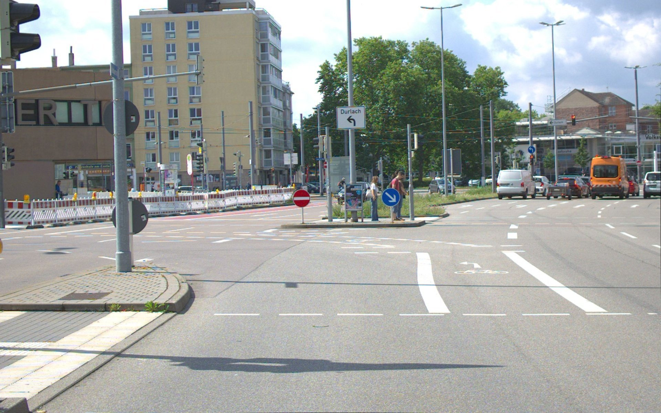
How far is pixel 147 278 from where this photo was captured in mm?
17430

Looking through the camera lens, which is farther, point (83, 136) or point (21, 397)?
point (83, 136)

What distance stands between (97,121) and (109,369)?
2155 inches

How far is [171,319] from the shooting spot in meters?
13.2

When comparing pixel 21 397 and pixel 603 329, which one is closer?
pixel 21 397

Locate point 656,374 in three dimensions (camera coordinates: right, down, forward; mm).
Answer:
(2617, 1366, 9417)

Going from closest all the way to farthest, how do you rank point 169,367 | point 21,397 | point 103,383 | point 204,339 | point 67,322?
1. point 21,397
2. point 103,383
3. point 169,367
4. point 204,339
5. point 67,322

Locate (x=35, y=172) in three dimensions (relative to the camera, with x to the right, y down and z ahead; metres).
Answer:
(-15.02, -1.50, 60.56)

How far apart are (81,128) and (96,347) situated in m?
52.7

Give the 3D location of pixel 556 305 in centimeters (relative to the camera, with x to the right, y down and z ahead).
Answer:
(284, 127, 1470)

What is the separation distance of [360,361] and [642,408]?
2.86 meters

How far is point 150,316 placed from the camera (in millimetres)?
13454

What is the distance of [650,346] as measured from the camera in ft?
36.1

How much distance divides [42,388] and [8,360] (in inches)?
65.2

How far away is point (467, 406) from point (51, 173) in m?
55.3

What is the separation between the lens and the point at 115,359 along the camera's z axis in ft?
33.7

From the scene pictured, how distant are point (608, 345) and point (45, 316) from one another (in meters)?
6.22

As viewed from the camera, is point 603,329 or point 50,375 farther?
point 603,329

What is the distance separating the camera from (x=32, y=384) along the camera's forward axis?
8.93 metres

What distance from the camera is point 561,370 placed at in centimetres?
957

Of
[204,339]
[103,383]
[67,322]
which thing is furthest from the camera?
[67,322]

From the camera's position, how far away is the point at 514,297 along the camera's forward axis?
51.6 ft

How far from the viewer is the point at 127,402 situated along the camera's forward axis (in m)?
8.30
